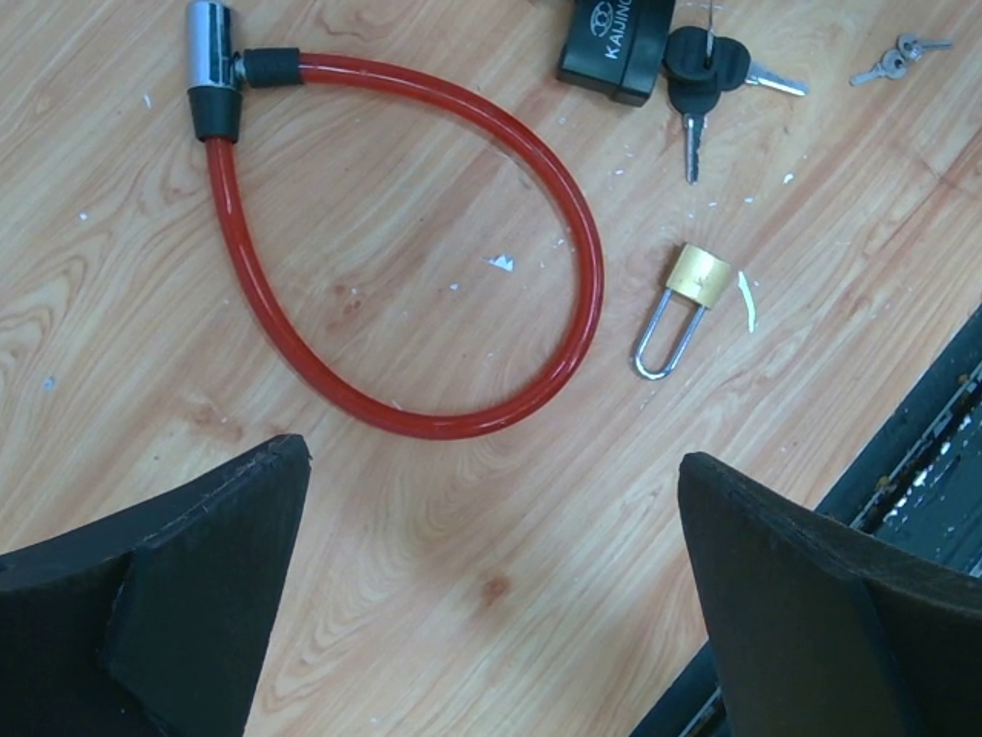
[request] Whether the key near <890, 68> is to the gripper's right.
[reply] yes
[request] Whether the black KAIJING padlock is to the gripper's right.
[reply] yes
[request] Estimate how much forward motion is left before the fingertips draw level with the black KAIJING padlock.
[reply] Only counting the approach direction, the black KAIJING padlock is forward of the fingertip plane by 245 millimetres.
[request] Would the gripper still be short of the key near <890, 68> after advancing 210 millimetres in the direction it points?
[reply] yes
